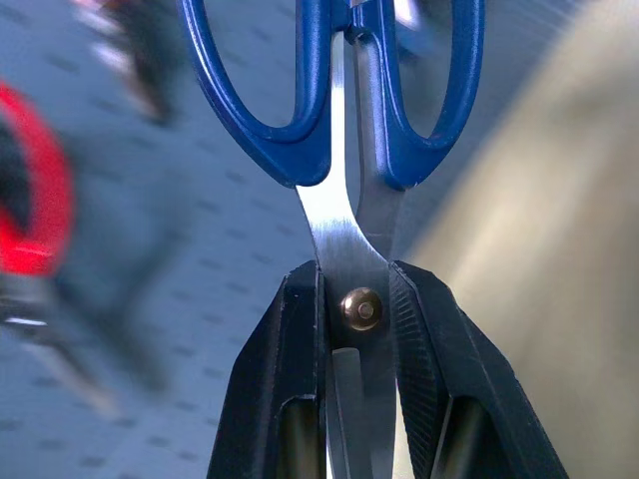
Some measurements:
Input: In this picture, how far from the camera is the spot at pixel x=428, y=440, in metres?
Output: Somewhere near 0.065 metres.
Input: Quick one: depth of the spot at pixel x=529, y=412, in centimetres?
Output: Approximately 5.9 centimetres.
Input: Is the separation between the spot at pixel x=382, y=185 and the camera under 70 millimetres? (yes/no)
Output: no
